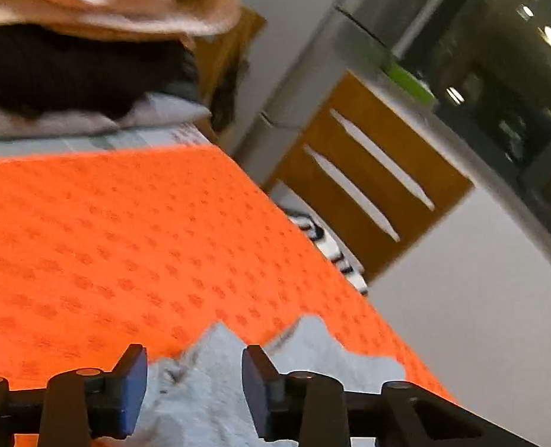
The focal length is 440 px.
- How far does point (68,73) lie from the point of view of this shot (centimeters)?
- ~30.8 centimeters
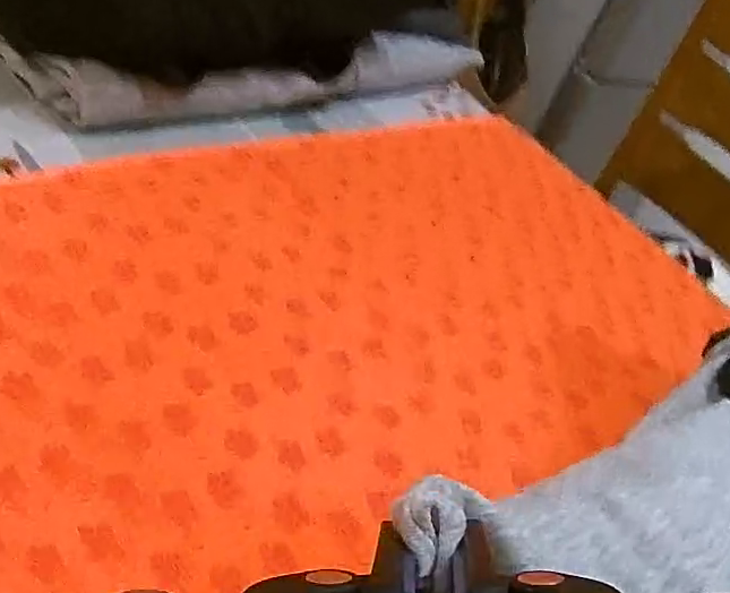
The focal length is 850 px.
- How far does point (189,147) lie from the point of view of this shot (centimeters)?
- ~39.4 centimeters
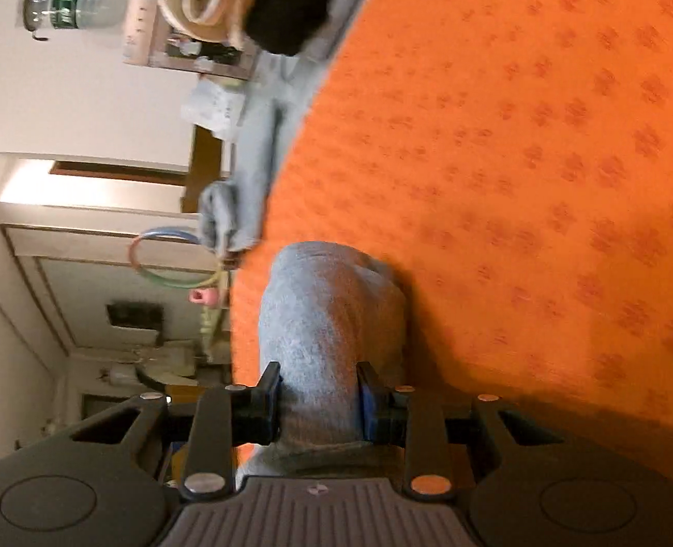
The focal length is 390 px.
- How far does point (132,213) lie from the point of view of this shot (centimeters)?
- ~270.6 centimeters
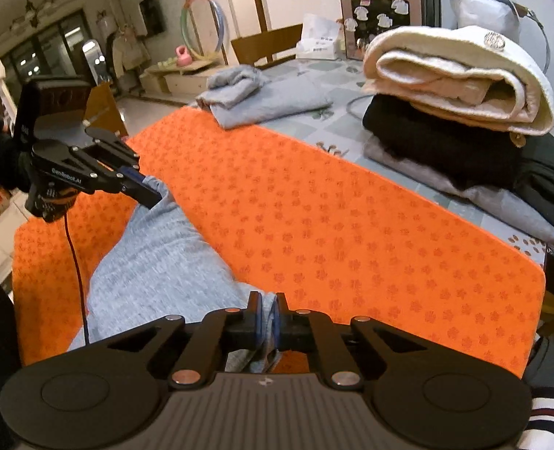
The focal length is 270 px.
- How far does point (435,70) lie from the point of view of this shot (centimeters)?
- ~21.1 centimeters
